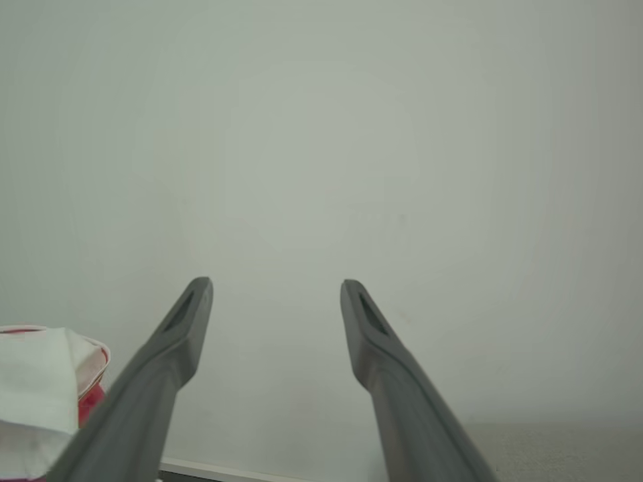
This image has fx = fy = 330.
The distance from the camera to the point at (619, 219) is 20 inches.
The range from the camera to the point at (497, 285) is 21 inches.
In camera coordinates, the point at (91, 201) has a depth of 23 inches.
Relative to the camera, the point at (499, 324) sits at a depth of 22 inches.
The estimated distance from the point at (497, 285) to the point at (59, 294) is 32 inches.
